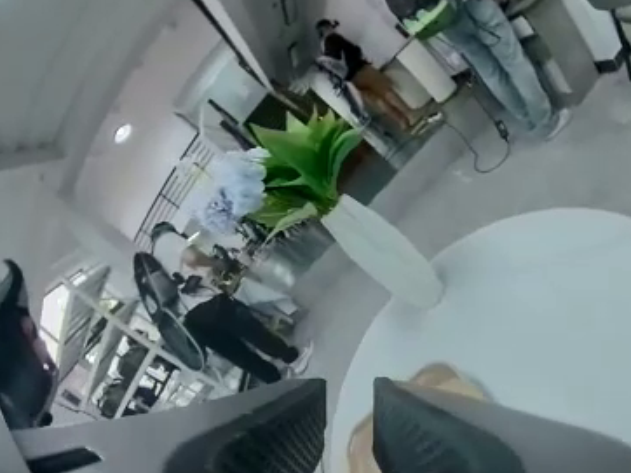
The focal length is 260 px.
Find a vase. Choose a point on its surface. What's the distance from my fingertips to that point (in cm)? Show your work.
Where the fingertips would meet: at (334, 375), depth ≈ 10.7 cm
Vase: at (379, 252), depth ≈ 34.0 cm
Ahead = object depth − fingertip depth = 34.0 − 10.7 = 23.3 cm
Right of the fingertips ≈ 4.4 cm
Down from the fingertips ≈ -5.2 cm
Distance = √(ahead² + right² + down²) = √(23.3² + 4.4² + (-5.2)²) = 24.3 cm
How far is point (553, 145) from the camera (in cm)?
135.3
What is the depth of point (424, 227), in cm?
196.4
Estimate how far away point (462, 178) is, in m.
1.96
